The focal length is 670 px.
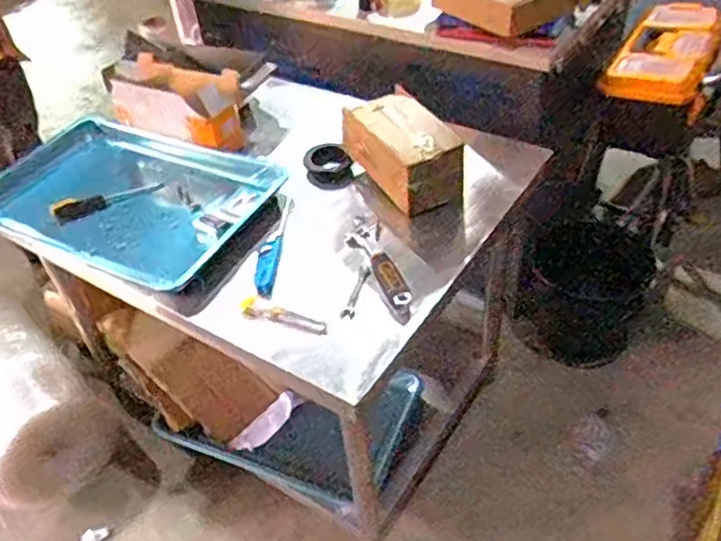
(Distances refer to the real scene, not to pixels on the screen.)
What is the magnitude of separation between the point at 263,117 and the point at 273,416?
71.7cm

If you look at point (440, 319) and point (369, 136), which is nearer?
point (369, 136)

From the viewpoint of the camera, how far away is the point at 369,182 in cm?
134.9

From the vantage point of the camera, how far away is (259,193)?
4.378 ft

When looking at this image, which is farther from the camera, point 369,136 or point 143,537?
point 143,537

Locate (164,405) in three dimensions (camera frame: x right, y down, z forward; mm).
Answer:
(-487, 334, 1635)

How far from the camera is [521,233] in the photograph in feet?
6.031

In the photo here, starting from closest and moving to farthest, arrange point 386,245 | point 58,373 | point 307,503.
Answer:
point 386,245 → point 307,503 → point 58,373

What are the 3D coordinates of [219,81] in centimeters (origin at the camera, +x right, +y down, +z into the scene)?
(-29.7, -40.0, 141.5)

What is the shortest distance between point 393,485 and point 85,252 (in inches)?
34.30

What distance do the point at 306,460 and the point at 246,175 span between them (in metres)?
0.660

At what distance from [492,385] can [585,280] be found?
0.387 metres

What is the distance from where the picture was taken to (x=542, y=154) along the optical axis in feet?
5.034

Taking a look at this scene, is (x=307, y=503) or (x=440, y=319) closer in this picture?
(x=307, y=503)

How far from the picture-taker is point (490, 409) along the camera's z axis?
1756mm

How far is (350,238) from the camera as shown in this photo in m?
1.228

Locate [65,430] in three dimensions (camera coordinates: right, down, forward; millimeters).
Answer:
(-718, 390, 1597)

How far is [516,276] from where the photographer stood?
1789 mm

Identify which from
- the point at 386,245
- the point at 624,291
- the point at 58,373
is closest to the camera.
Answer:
the point at 386,245

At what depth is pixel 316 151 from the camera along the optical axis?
1383 mm

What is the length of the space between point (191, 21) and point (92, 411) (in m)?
1.313

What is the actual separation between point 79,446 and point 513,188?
118.8 centimetres

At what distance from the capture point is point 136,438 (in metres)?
1.700
